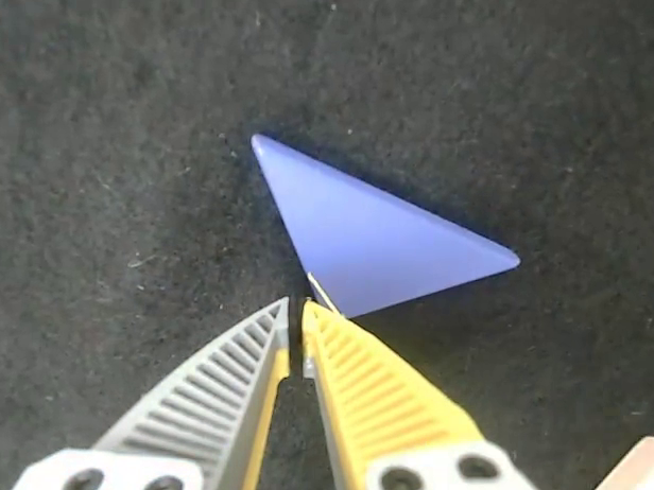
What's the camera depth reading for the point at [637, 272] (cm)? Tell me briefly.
Depth: 12.1 centimetres.
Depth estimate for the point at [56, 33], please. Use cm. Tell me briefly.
I'd estimate 9.6 centimetres.
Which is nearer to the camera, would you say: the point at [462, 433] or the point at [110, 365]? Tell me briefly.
I'd say the point at [462, 433].
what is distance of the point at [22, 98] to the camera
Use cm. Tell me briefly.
Looks like 10.1 centimetres.
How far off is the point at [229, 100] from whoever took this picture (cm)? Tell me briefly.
Looks like 10.2 centimetres.
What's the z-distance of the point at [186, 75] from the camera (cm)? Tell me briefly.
Roughly 10.0 centimetres from the viewpoint.
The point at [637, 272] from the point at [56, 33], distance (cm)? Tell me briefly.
Just about 14.3 centimetres.
